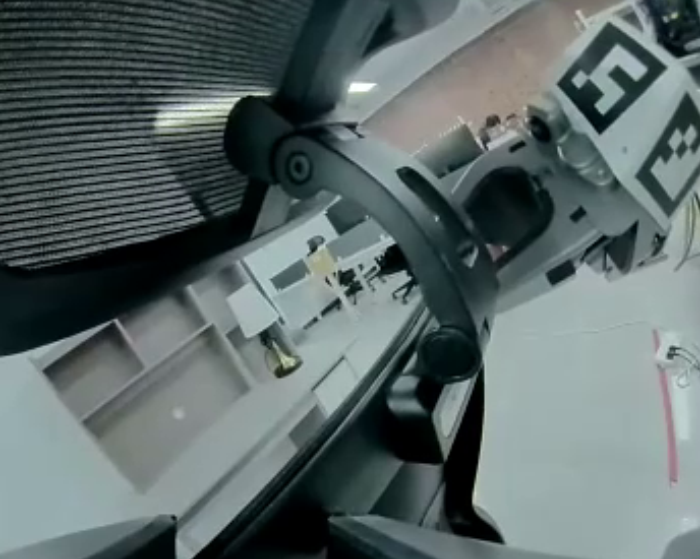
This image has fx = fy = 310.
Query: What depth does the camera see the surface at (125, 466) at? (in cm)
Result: 72.3 centimeters
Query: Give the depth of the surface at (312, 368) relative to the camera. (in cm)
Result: 108.7 centimeters
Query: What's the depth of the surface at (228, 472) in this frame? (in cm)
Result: 65.6 centimeters
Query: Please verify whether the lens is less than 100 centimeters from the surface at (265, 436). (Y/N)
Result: Y
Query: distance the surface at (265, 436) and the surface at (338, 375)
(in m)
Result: 0.381 meters
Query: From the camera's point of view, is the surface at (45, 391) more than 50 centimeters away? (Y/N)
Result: Y
